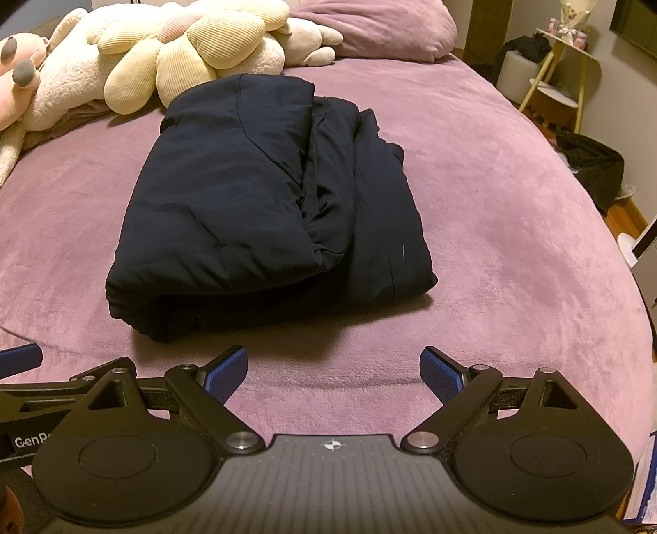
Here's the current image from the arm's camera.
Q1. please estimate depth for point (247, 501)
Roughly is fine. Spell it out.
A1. four centimetres

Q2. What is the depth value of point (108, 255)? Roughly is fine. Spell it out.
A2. thirty-one centimetres

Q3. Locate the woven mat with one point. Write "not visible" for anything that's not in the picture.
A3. not visible

